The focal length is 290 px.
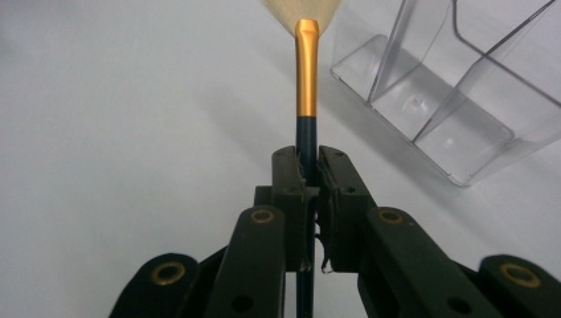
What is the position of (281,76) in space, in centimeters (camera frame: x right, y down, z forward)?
(0.1, -6.4, 22.4)

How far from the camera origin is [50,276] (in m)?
0.18

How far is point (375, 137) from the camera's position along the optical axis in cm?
19.8

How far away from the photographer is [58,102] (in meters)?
0.23

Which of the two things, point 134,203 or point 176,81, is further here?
point 176,81

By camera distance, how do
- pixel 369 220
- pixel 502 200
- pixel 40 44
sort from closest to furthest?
pixel 369 220 → pixel 502 200 → pixel 40 44

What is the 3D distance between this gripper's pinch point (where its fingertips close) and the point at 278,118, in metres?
0.10

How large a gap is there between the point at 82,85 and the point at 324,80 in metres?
0.20

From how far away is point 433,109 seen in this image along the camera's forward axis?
0.555 ft

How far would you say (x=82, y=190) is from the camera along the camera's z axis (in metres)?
0.20

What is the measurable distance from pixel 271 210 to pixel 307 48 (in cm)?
5.3

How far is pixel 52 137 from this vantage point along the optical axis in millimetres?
221

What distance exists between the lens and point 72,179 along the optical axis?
8.07 inches

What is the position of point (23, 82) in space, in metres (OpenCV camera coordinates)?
(-0.219, -0.065, 0.244)

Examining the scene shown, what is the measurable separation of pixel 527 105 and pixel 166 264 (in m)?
0.14

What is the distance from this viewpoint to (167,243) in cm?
18.2

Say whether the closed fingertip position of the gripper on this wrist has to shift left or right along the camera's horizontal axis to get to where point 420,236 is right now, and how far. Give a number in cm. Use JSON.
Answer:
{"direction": "right", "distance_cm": 2.2}

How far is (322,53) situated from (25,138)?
0.24 meters

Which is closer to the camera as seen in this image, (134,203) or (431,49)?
(431,49)

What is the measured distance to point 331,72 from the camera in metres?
0.22

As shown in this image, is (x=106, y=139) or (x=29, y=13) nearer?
(x=106, y=139)

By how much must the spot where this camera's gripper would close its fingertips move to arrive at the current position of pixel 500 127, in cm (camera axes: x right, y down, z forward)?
(9.0, -2.0, 1.5)

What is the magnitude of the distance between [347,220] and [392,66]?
119 mm

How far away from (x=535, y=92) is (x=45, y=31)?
36.4 centimetres

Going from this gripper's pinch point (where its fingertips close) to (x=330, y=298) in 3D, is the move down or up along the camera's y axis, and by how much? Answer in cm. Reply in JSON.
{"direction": "down", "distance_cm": 7.3}

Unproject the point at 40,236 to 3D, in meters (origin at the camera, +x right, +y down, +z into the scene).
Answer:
(-0.160, 0.052, 0.191)

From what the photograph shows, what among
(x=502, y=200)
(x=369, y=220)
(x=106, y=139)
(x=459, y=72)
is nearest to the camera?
(x=369, y=220)
